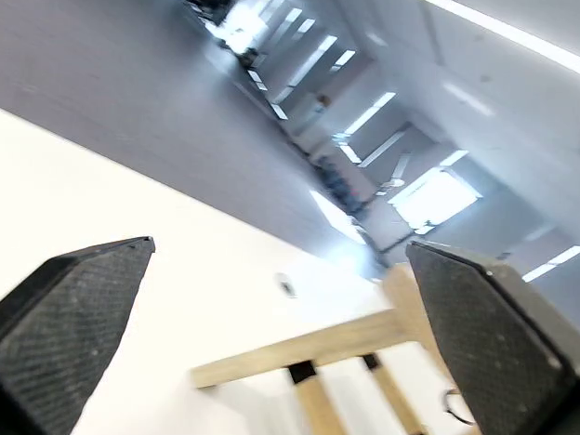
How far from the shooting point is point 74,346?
0.196ft

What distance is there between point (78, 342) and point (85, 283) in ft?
0.04

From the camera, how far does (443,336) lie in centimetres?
7.6

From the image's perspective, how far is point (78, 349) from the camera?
6.1 centimetres

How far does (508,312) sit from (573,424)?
1.9cm

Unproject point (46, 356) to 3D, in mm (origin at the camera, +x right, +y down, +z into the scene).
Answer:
(-46, 27, 51)

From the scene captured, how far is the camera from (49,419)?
50mm

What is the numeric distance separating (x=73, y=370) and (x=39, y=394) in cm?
1.1

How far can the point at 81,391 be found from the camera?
2.42 inches

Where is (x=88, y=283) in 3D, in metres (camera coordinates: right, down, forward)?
(-0.047, 0.016, 0.065)

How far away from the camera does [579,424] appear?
41mm

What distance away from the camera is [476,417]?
2.44 inches

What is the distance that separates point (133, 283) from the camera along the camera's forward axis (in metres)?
0.08

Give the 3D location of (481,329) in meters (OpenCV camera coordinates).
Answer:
(0.042, 0.025, 0.061)

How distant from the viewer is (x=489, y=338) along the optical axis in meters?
0.06

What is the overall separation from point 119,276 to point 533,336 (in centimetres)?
9.5
